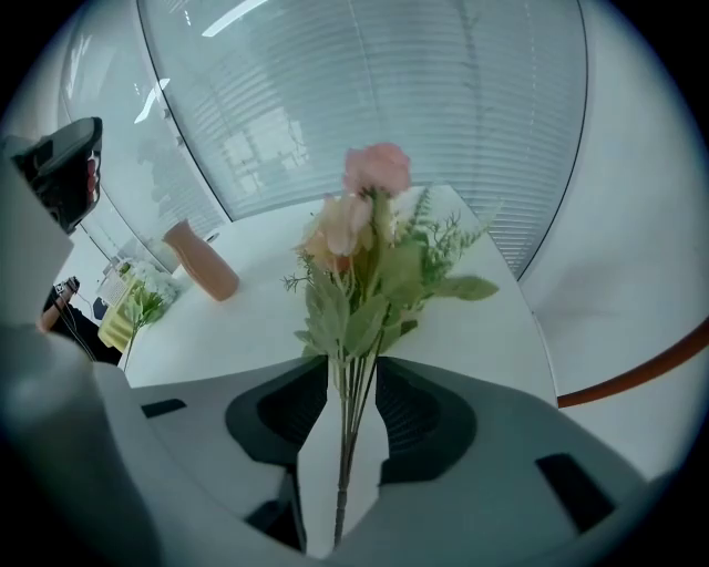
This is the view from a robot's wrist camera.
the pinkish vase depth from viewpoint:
19.5 centimeters.
